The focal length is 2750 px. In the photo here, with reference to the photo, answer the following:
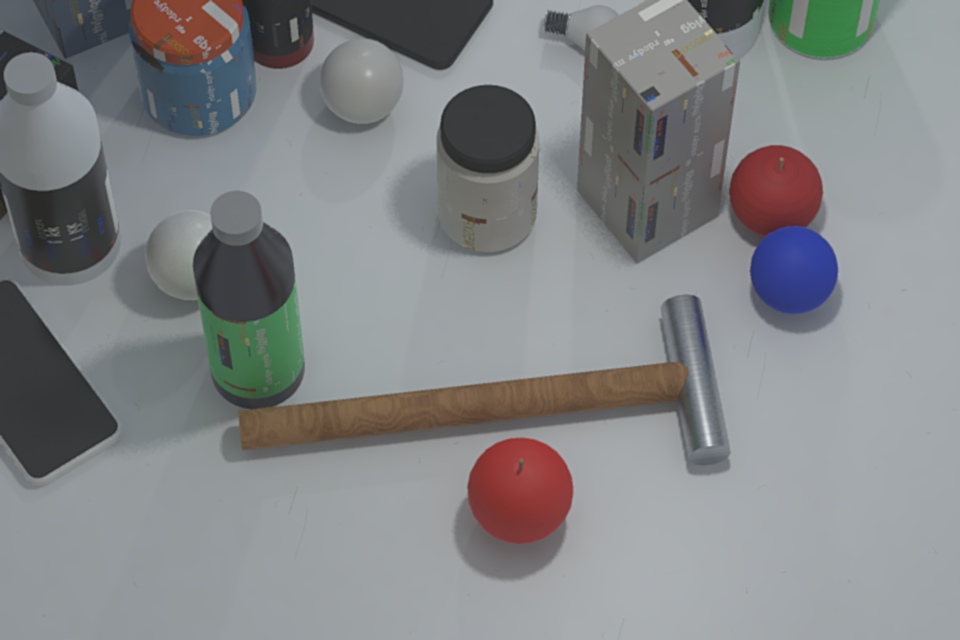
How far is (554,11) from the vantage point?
1886 millimetres

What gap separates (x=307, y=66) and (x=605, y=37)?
284 mm

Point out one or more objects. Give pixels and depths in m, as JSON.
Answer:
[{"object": "bottle", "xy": [55, 176], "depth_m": 1.688}, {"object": "jar", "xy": [487, 168], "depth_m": 1.723}]

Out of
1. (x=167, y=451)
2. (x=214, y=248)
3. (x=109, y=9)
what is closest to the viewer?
(x=214, y=248)

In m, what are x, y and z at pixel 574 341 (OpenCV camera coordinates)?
(0.061, 0.014, 1.778)

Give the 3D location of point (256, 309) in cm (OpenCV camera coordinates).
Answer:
(-13.4, -0.6, 164.5)

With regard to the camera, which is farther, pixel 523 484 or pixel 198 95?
pixel 198 95

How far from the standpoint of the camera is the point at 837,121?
186.4 centimetres

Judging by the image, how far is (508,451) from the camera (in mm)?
1673

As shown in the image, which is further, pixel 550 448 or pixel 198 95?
pixel 198 95

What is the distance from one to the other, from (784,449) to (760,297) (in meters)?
0.102

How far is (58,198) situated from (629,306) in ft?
1.229

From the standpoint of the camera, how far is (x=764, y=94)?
1875 millimetres

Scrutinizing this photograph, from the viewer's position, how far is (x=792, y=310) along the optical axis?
1.760 meters

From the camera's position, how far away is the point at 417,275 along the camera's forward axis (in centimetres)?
180.3

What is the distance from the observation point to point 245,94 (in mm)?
1843

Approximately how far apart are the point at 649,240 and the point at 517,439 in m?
0.185

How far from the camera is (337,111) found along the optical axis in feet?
6.021
